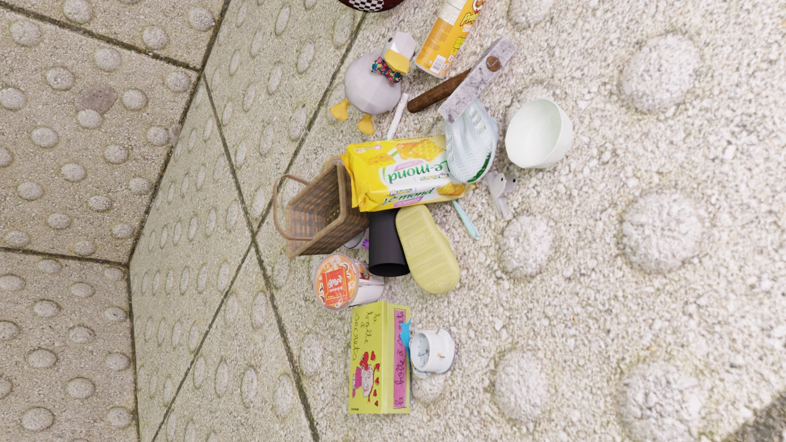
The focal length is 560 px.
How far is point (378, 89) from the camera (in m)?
1.230
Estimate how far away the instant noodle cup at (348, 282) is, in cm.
123.5
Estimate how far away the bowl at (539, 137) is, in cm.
92.6
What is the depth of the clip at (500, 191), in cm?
101.2
